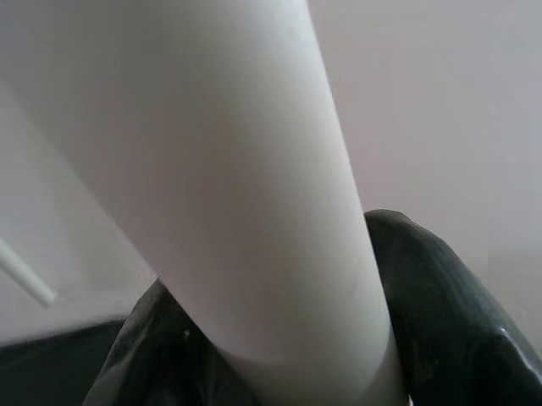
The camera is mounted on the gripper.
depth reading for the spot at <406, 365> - 0.062 m.
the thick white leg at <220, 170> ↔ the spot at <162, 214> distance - 0.014 m.
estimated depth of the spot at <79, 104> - 0.054 m.
